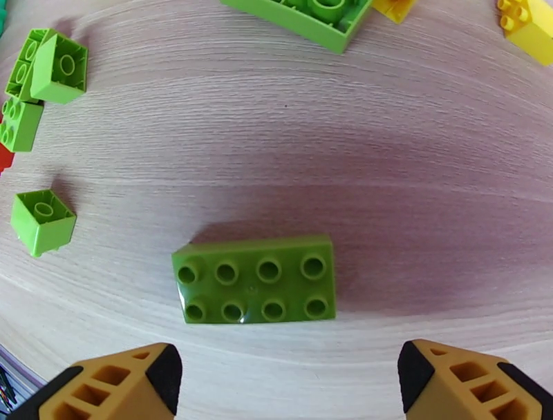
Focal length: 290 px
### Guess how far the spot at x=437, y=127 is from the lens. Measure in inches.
4.5 inches

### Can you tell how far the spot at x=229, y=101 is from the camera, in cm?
11.7 centimetres

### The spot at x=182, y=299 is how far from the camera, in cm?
10.9 centimetres

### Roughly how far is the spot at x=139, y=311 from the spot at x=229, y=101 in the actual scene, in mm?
115 millimetres

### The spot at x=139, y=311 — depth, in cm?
13.4 centimetres

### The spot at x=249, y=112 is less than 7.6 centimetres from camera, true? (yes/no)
no

